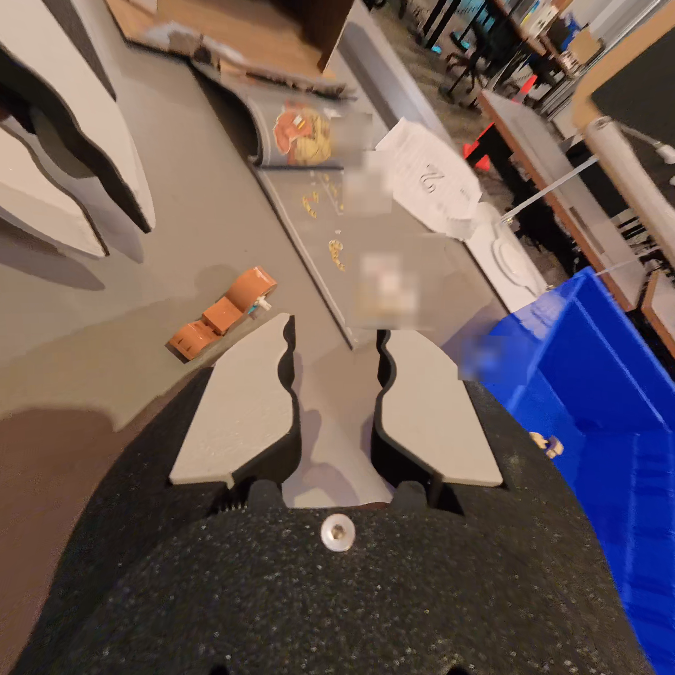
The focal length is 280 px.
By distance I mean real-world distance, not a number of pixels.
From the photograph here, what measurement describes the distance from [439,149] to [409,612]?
1.639 feet

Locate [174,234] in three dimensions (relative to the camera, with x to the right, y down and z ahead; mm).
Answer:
(-114, -72, 199)

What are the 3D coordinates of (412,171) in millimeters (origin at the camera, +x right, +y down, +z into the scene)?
(102, -227, 387)

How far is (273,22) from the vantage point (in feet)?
1.195

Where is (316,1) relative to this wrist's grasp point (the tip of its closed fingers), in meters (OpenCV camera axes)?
(-0.027, -0.430, 0.226)

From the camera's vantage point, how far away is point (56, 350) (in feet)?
0.476

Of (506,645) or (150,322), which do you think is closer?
(506,645)

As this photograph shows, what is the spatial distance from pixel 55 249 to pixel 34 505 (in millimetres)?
132

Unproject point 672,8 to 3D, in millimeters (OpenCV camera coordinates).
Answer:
(374, -367, 316)

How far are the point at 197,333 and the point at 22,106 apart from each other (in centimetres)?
12.4

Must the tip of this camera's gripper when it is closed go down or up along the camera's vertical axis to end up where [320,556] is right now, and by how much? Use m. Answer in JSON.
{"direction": "down", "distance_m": 0.046}

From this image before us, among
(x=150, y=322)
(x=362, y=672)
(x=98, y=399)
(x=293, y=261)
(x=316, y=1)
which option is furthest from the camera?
(x=316, y=1)

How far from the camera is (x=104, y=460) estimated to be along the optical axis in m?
0.139

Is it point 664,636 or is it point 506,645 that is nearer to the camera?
point 506,645

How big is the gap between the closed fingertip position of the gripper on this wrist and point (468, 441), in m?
0.088

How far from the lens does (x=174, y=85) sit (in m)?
0.248

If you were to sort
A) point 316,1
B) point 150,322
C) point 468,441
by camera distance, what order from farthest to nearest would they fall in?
point 316,1, point 150,322, point 468,441

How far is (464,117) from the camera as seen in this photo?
343.0 cm

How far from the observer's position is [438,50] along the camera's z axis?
12.736 ft

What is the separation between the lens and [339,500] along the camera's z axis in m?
0.188

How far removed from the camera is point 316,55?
38.9 centimetres

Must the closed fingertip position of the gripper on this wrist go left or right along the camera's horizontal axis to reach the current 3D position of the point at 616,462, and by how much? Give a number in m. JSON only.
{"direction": "right", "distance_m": 0.309}

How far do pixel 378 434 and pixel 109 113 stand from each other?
0.181m

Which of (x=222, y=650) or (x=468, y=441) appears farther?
(x=468, y=441)

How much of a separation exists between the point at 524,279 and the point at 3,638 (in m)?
0.574

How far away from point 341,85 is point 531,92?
6997mm

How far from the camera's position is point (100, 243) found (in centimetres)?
12.8
